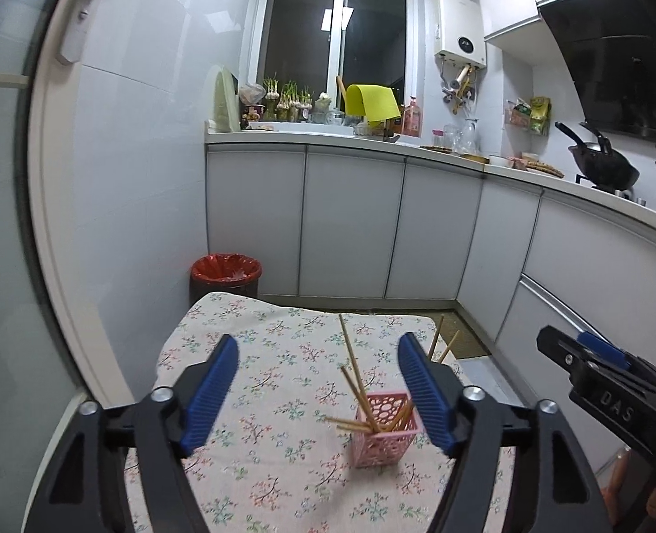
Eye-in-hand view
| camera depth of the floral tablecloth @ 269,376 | 47.7 centimeters |
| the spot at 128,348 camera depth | 50.1 centimeters |
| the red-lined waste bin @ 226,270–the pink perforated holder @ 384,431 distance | 88.4 centimeters |
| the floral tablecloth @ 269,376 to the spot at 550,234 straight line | 93.2 centimeters |
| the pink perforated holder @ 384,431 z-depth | 29.0 centimeters |
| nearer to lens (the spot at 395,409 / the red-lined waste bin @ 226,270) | the spot at 395,409 |
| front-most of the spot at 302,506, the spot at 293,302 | the spot at 302,506 |
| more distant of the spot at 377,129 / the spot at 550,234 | the spot at 377,129 |
